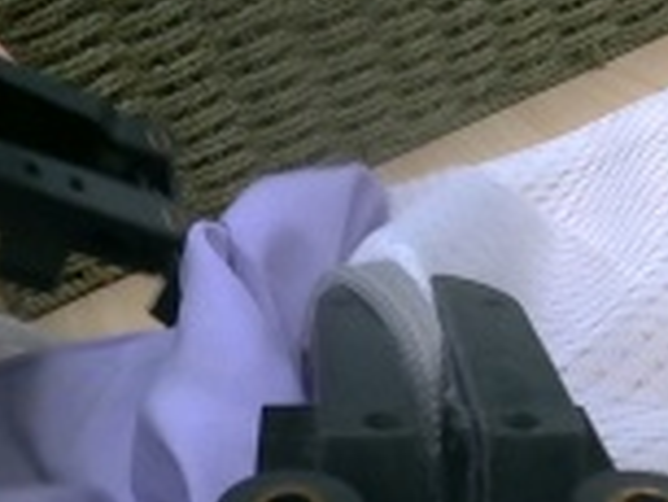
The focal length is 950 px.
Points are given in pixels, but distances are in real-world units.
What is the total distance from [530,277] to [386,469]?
0.222 meters

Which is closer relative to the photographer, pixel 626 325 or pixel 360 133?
pixel 626 325

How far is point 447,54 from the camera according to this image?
34.8 cm

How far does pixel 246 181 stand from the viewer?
13.53 inches

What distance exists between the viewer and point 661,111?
0.338m

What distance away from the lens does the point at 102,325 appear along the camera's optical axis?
1.084ft

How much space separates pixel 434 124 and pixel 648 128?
77mm

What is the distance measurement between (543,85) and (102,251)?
21.0 centimetres

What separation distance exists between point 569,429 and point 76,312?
28.3 cm

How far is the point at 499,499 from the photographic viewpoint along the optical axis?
77 millimetres

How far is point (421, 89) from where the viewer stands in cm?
35.2

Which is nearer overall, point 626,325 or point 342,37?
point 626,325

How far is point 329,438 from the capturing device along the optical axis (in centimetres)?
7.7

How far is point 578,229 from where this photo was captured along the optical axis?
0.304m

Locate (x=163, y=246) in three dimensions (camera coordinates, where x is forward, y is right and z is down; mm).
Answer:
(220, -39, -1)

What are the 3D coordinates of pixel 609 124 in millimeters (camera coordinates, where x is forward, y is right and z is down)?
(343, 98, -45)

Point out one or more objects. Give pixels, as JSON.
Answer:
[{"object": "garment", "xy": [124, 429]}]
